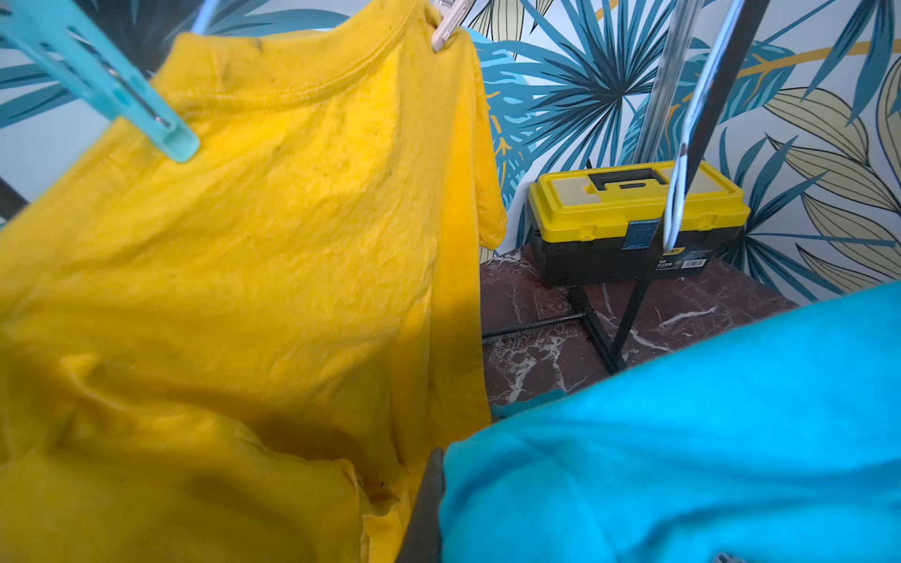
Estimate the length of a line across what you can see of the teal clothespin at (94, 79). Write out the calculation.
Actual size: about 1.8 cm
Edge pixels: (80, 97), (119, 50)
Size in pixels = sqrt((119 - 80)^2 + (97 - 50)^2) = 61 px
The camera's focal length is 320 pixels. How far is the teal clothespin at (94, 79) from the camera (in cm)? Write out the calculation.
Depth = focal length * actual size / size in pixels = 320 * 1.8 / 61 = 9.4 cm
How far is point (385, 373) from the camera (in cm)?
33.8
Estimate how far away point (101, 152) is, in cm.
10.2
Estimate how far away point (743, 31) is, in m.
0.245
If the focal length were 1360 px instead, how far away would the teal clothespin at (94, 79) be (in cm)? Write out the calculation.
Depth = focal length * actual size / size in pixels = 1360 * 1.8 / 61 = 40.1 cm
